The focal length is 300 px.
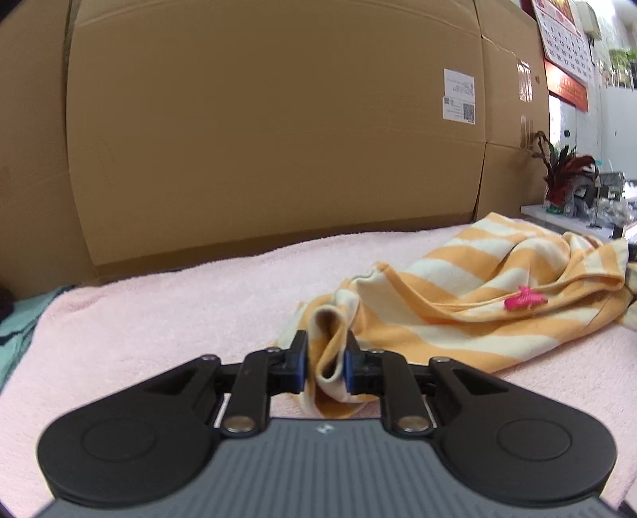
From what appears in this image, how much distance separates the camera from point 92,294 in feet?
0.928

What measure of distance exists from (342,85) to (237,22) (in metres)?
0.163

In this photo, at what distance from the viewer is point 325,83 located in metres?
0.336

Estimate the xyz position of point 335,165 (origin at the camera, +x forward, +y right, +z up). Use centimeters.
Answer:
(39.0, 1.0, 13.6)

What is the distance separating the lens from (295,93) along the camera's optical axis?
32.9 cm

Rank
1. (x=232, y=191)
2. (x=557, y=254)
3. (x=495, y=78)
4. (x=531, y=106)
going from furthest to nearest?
(x=531, y=106) → (x=495, y=78) → (x=232, y=191) → (x=557, y=254)

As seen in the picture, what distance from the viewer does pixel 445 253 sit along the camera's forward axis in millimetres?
245

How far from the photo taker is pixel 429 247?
1.197ft

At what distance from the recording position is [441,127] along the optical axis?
416 mm

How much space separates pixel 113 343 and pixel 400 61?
491 mm

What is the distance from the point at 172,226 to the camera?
348 mm

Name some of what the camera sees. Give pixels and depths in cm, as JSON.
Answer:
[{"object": "pink towel", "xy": [160, 310], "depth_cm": 26.1}, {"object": "orange-striped garment", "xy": [470, 306], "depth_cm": 19.7}]

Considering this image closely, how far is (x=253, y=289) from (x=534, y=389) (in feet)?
0.859

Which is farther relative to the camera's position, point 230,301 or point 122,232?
point 122,232

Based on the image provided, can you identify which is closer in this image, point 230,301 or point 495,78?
point 230,301

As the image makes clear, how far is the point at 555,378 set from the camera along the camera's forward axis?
0.487 feet

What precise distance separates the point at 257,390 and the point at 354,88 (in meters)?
0.392

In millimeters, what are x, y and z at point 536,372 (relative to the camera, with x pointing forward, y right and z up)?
(159, 144, -73)
